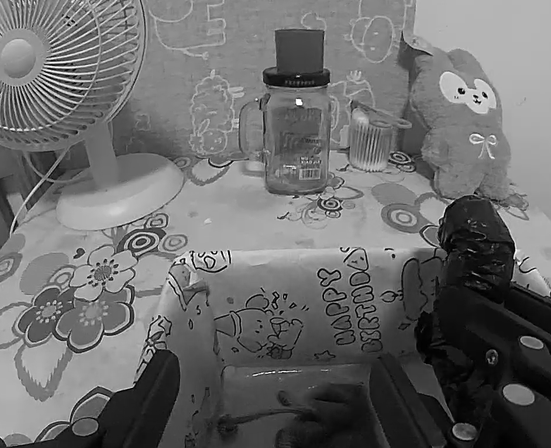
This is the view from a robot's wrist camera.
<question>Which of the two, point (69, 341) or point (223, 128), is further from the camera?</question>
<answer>point (223, 128)</answer>
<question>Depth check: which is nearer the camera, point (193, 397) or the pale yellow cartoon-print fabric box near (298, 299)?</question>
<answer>point (193, 397)</answer>
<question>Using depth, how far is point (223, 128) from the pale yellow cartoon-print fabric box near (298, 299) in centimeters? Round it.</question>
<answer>39</answer>
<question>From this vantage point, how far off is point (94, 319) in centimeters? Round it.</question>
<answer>26</answer>
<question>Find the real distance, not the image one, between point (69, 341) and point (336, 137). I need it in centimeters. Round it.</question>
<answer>44</answer>
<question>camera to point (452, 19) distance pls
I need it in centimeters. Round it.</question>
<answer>43</answer>
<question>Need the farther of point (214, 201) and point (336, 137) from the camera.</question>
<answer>point (336, 137)</answer>
